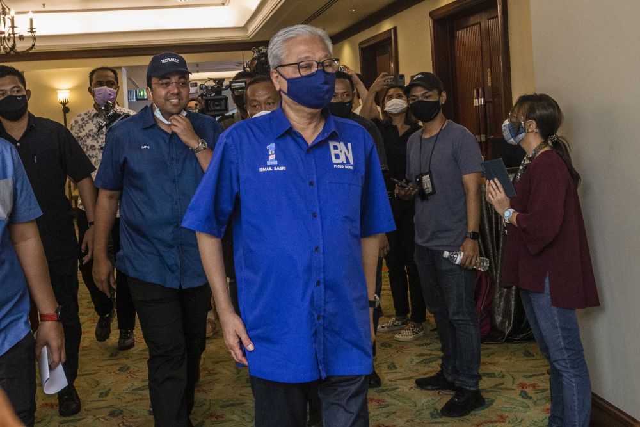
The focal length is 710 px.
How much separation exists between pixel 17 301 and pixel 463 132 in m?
2.12

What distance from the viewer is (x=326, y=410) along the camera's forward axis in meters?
1.95

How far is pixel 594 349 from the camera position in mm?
3018

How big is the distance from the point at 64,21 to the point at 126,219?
960cm

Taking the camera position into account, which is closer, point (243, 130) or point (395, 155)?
point (243, 130)

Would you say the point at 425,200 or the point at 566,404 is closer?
the point at 566,404

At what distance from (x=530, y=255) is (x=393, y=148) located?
7.07 ft

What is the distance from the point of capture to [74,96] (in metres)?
13.9

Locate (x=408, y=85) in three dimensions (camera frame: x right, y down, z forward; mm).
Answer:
(448, -646, 3588)

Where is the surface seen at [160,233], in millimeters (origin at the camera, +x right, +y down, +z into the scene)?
(-644, 83, 2877)

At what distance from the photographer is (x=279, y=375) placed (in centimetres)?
184

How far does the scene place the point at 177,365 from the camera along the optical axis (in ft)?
9.55

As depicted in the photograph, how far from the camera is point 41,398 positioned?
3885 mm

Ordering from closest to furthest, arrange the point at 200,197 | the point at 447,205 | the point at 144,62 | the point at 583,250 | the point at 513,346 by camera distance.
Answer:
1. the point at 200,197
2. the point at 583,250
3. the point at 447,205
4. the point at 513,346
5. the point at 144,62

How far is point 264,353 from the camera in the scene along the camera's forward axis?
6.11 ft

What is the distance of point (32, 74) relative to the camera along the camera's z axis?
13.9m

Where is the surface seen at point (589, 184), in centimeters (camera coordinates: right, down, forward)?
(110, -12, 291)

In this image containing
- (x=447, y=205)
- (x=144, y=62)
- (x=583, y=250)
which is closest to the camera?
(x=583, y=250)

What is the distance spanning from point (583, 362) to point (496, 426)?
0.68 metres

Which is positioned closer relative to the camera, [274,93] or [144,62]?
[274,93]

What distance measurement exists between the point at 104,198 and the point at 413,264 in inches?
92.9

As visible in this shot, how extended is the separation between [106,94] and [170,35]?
7713mm

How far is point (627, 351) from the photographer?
109 inches
